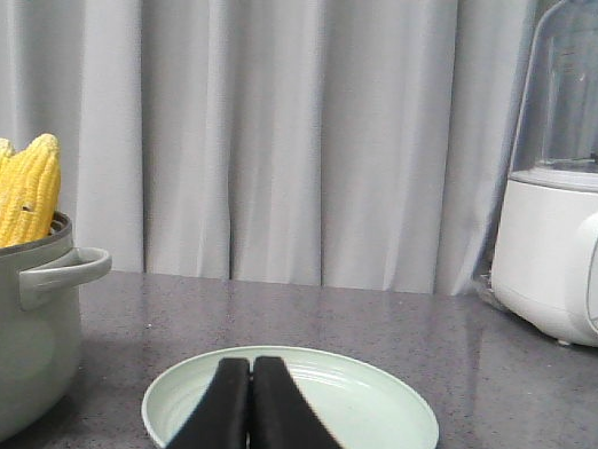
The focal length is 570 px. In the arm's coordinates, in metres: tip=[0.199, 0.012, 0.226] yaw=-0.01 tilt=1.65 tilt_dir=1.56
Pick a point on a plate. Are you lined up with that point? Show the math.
Plate: at (376, 417)
Where the gripper would land if lowered straight down: below the picture
Offset right in the picture ≈ 0.099 m
Offset up in the picture ≈ 0.247 m
Picture right, in the arm's axes = (cos(yaw), sin(yaw)) = (cos(-0.01), sin(-0.01)) = (1.000, -0.010)
Picture up, in the arm's axes = (-sin(yaw), cos(yaw)) = (0.010, 1.000)
Move = offset right * picture right + offset up * picture up = 0.099 * (1.000, -0.010) + 0.247 * (0.010, 1.000) = (0.101, 0.246) m
Target = tip + move = (0.199, 0.012) + (0.101, 0.246) = (0.300, 0.258) m
Distance to move = sqrt(0.101^2 + 0.246^2) = 0.266 m
Lined up (within 0.02 m)? 0.266 >= 0.02, so no
